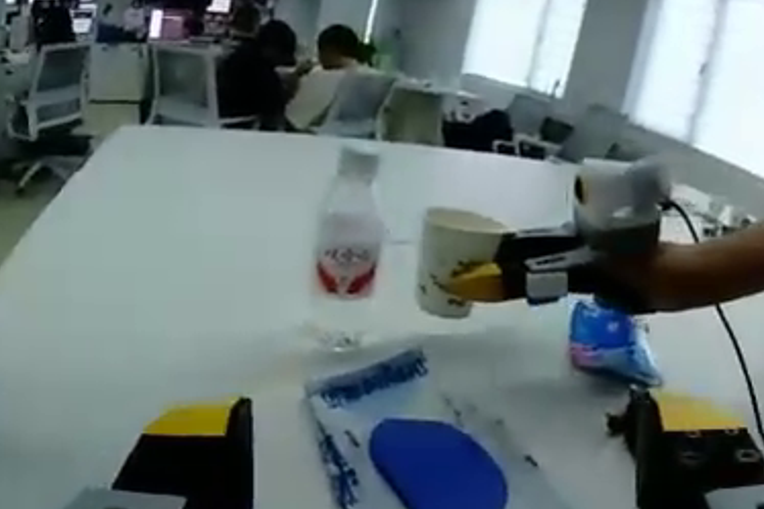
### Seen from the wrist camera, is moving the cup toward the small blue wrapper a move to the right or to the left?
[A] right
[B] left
A

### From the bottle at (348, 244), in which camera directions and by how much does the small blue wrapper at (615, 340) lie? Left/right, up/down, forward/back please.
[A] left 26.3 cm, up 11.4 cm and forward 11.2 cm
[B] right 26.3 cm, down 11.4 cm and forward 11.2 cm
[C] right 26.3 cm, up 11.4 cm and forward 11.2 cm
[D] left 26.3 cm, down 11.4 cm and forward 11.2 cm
B

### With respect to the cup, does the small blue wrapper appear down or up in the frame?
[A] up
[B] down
B

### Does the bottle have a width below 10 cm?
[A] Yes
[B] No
A

